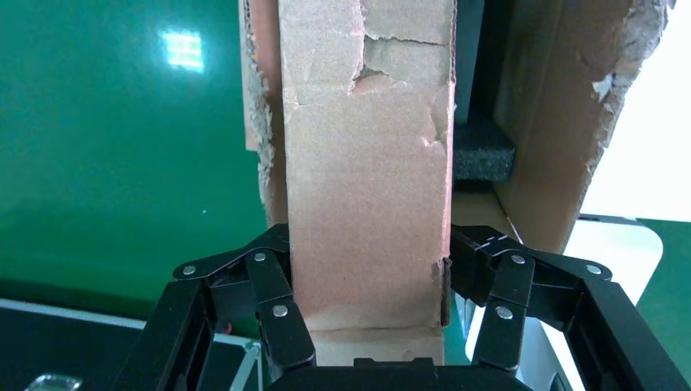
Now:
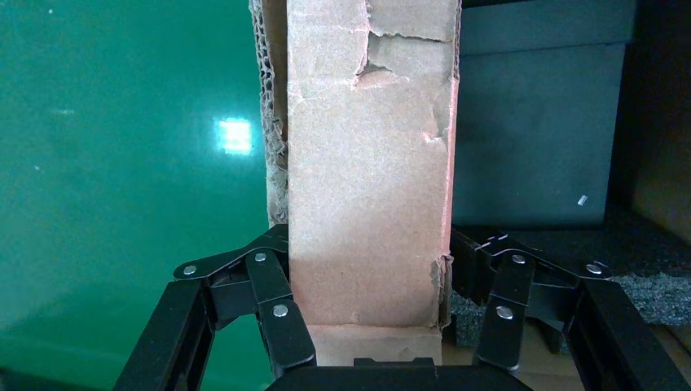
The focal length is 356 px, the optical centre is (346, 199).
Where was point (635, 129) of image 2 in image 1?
[494, 64]
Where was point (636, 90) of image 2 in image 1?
[495, 35]
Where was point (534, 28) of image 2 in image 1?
out of view
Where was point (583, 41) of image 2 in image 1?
out of view
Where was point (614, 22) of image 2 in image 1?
out of view
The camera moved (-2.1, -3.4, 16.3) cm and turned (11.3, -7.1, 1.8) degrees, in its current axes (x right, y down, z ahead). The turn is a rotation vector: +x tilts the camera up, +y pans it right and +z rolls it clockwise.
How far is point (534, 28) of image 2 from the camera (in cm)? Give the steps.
Same point in image 1: out of view, so can't triangulate
Depth by eye: about 31.6 cm
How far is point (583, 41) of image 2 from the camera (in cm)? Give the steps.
Same point in image 1: out of view, so can't triangulate
Depth by eye: about 31.3 cm
